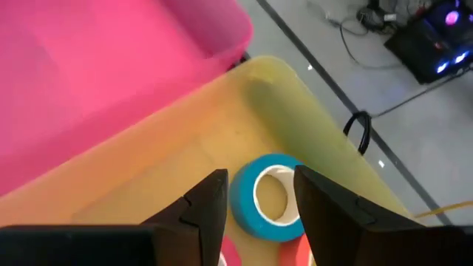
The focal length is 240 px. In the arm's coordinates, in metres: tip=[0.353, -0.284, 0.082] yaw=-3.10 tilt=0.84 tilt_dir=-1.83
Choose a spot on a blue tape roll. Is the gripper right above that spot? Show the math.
Blue tape roll: pixel (250, 217)
Going straight down, the gripper lands at: (218, 202)
Gap right in the image ≈ 0.018 m
Gap up in the image ≈ -0.013 m
Image right, in the arm's axes = (cos(yaw), sin(yaw)) = (cos(-3.10), sin(-3.10)) = (-0.999, -0.042)
Image up, in the arm's axes = (-sin(yaw), cos(yaw)) = (0.042, -0.999)
Move = gap right × image right + gap up × image up = 0.018 × (-0.999, -0.042) + (-0.013) × (0.042, -0.999) = (-0.019, 0.012) m
New position = tip + move = (0.353, -0.284) + (-0.019, 0.012) = (0.334, -0.272) m
Distance to move = √((-0.019)² + 0.012²) = 0.022 m
Lined up (within 0.02 m)? 0.022 ≥ 0.02, so no
